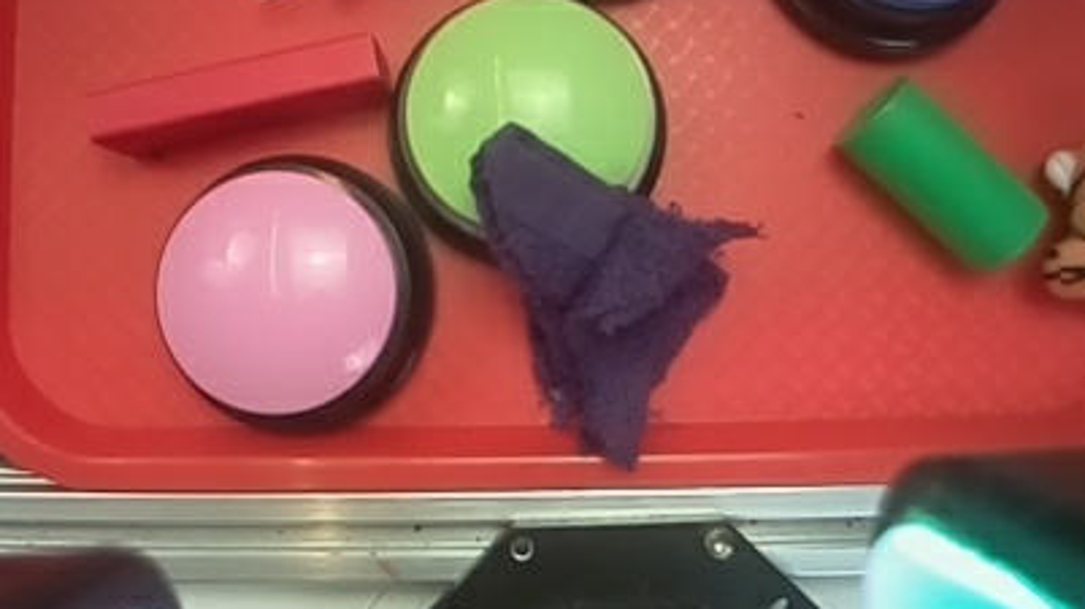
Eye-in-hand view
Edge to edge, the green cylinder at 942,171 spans 3.0 centimetres.
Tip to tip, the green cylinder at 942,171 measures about 6.7 centimetres.
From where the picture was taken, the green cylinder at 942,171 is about 26.6 centimetres away.
